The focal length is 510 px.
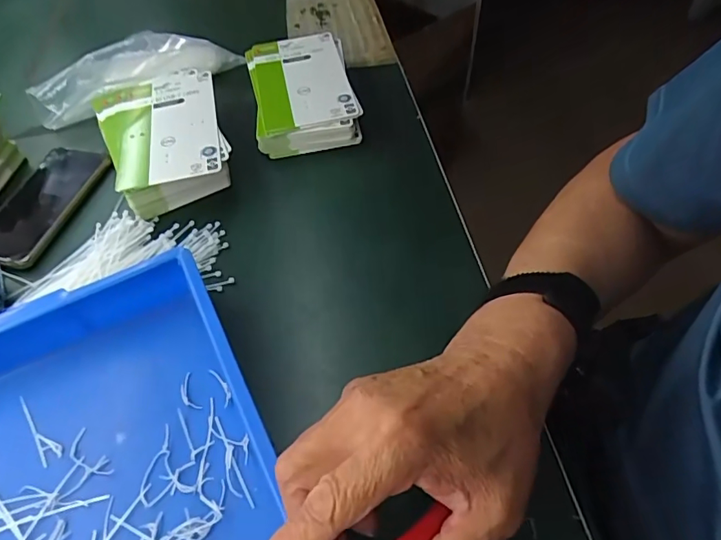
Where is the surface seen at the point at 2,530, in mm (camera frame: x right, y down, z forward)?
(-227, 166, 301)

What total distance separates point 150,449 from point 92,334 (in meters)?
0.116

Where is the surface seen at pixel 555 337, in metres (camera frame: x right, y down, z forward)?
(0.104, 0.036, 0.283)

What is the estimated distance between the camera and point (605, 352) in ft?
1.048

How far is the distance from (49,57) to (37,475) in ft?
3.733

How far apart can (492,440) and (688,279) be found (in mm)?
291

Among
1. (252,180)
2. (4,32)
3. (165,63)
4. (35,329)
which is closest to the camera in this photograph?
(35,329)

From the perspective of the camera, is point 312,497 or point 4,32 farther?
point 4,32

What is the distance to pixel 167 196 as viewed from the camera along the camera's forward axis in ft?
1.544

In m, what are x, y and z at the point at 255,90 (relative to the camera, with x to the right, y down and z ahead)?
(-0.127, -0.214, 0.594)

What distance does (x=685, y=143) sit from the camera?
314mm

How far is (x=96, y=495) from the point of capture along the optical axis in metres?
0.315

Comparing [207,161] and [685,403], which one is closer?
[685,403]

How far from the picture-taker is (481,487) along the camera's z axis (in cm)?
22.7

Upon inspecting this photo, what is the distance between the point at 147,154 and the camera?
0.478m

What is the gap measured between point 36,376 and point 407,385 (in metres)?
0.302

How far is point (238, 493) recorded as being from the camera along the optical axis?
1.030ft

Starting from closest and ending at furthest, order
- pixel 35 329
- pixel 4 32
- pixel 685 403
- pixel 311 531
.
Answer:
1. pixel 311 531
2. pixel 685 403
3. pixel 35 329
4. pixel 4 32

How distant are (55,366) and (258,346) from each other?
0.161 metres

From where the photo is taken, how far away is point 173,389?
36.1 centimetres

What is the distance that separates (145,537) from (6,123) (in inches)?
54.92

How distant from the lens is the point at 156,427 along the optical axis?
1.117 feet

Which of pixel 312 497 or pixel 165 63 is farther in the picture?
pixel 165 63
